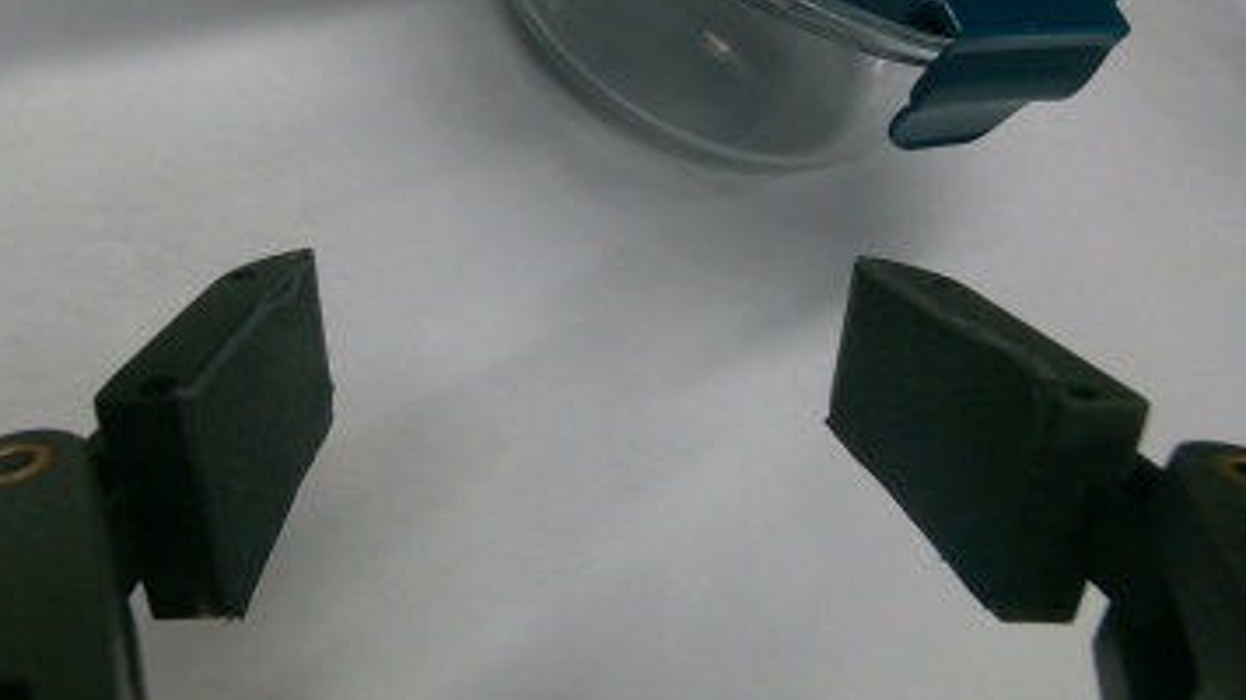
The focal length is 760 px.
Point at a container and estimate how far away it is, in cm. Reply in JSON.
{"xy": [761, 1], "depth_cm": 13.6}
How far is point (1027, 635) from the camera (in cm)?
15.3
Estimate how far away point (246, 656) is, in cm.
10.9
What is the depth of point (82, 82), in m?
0.147
